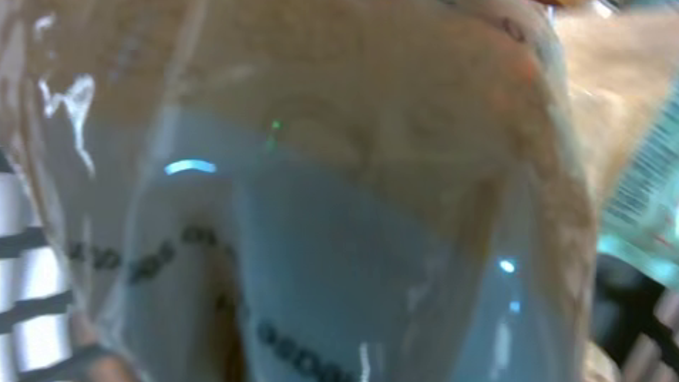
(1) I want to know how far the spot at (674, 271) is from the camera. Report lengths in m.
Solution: The camera is separated from the spot at (674, 271) by 0.187 metres.
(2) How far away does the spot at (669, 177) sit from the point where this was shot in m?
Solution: The camera's distance to the spot at (669, 177) comes out to 0.172 metres.
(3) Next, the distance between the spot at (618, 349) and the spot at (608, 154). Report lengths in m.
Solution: The spot at (618, 349) and the spot at (608, 154) sit about 0.105 metres from each other.
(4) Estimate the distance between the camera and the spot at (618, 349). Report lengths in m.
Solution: The spot at (618, 349) is at a depth of 0.222 metres.
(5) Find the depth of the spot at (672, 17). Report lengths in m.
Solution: By my estimate, the spot at (672, 17) is 0.156 metres from the camera.
